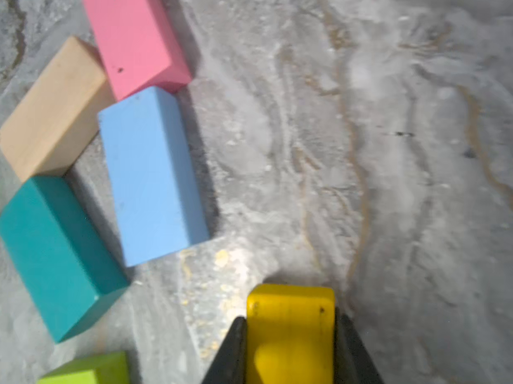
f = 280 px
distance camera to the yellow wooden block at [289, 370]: 7.7 cm
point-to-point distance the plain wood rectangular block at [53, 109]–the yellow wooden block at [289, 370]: 13.1 cm
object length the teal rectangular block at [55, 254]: 6.1 cm
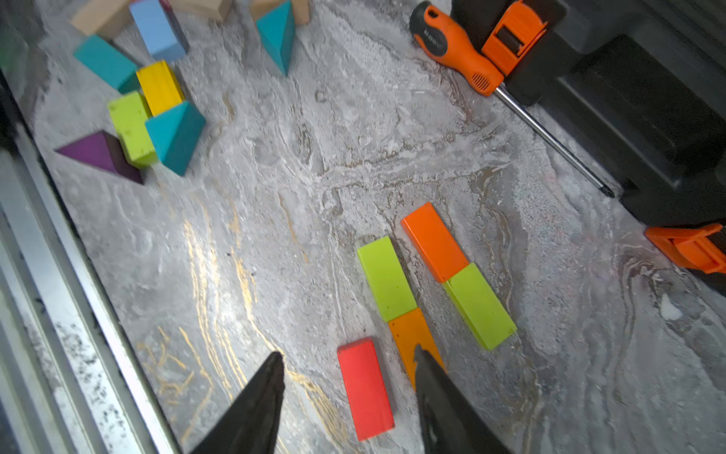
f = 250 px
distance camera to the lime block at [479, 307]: 20.8 cm
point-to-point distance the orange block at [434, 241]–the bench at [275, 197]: 14.6 cm
